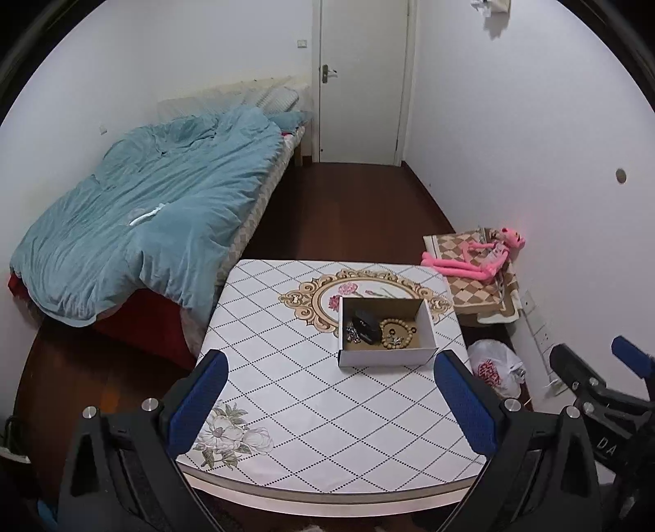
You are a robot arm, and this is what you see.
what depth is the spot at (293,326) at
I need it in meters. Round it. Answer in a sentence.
Measured from the camera, the spot at (293,326) is 0.53 meters away.
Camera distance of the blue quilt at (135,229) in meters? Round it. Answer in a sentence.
Seen from the camera, the blue quilt at (135,229) lies at a depth of 0.48 meters.
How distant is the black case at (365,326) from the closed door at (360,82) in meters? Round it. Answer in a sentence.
Taking depth into account, the closed door at (360,82) and the black case at (365,326) are 2.30 meters apart.
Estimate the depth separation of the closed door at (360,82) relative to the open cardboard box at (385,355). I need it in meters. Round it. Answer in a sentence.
The closed door at (360,82) is farther from the camera than the open cardboard box at (385,355) by 1.35 meters.
